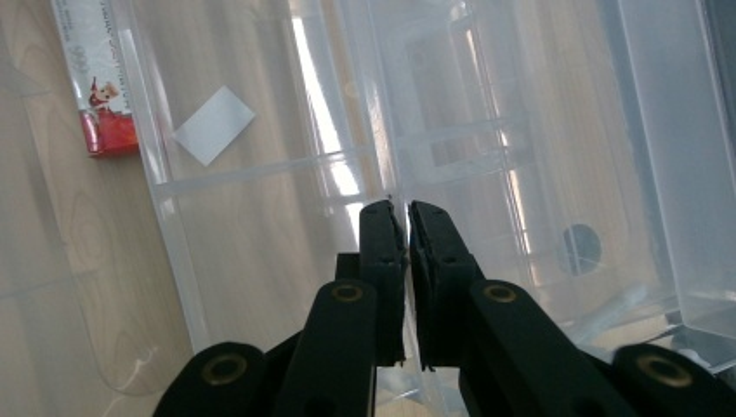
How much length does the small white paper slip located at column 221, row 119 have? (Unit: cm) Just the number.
5.1
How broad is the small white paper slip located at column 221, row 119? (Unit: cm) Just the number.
3.2
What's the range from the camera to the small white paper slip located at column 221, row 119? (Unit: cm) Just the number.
28.0
